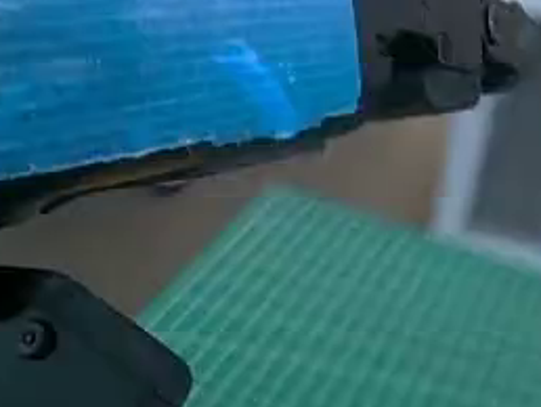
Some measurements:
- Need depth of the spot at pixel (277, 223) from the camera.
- Roughly 46.0 centimetres.
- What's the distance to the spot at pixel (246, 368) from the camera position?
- Its depth is about 36.3 centimetres.
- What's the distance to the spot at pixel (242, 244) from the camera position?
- Estimated at 44.2 centimetres.
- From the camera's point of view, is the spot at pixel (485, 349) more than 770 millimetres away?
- No
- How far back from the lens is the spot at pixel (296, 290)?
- Roughly 41.1 centimetres.
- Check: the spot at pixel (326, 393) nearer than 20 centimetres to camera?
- No
